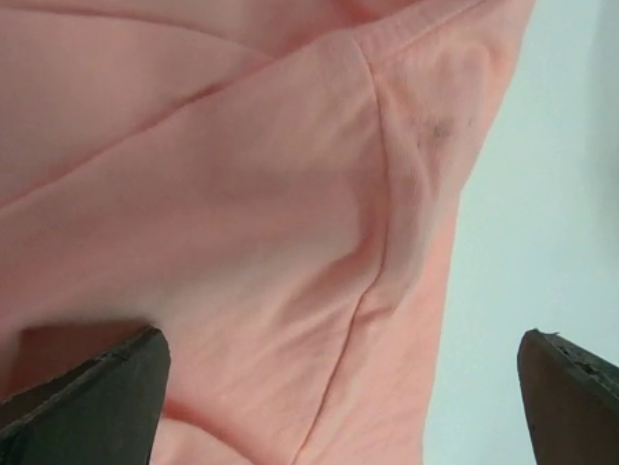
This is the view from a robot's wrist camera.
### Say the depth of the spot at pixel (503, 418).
Approximately 31.3 cm

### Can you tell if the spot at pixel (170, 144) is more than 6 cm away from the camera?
Yes

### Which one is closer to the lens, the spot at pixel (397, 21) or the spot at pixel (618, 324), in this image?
The spot at pixel (397, 21)

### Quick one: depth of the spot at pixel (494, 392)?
Approximately 29.4 cm

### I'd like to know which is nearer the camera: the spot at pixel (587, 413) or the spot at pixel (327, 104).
The spot at pixel (587, 413)

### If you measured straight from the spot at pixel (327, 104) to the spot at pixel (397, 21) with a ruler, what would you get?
Approximately 2.7 cm

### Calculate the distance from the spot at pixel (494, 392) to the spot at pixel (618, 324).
Approximately 13.6 cm

